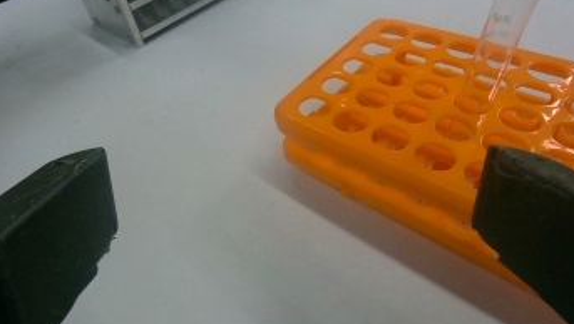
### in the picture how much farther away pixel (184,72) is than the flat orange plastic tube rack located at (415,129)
0.140 m

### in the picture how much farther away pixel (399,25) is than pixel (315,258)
0.054 m

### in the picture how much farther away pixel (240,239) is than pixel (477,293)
0.029 m

